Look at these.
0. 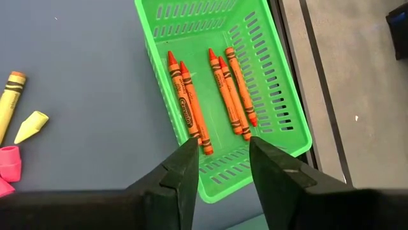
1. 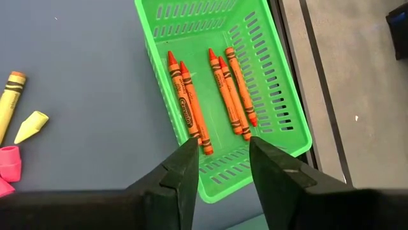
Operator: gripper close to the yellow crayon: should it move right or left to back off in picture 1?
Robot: right
